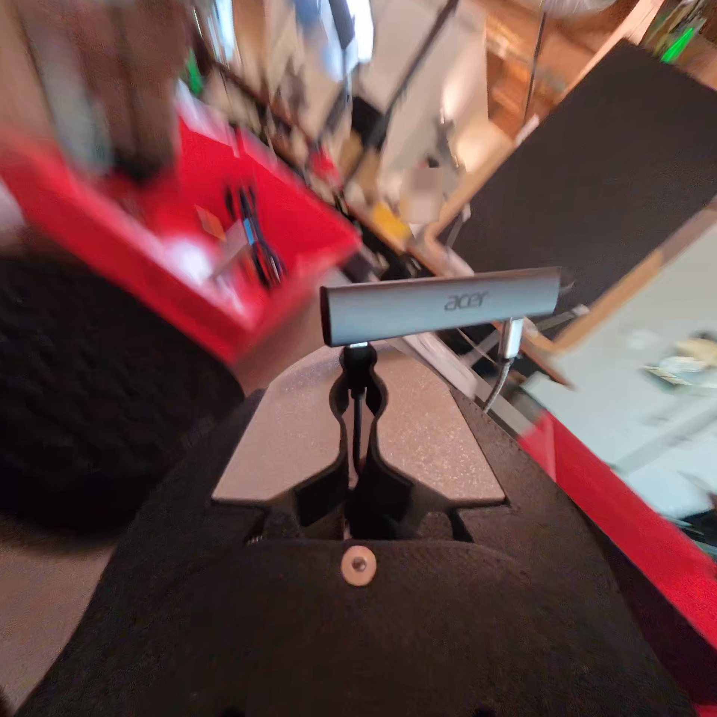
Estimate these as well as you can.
nearest pick (the point at (253,517), the point at (5,402)) ... the point at (253,517)
camera-nearest of the grey hub at (434,306) and the point at (253,365) ... the grey hub at (434,306)
distance from camera to the point at (46,73) ... 110 mm
camera range to the point at (291,491) ... 65 mm
the grey hub at (434,306) distance from the point at (291,491) ... 84 mm
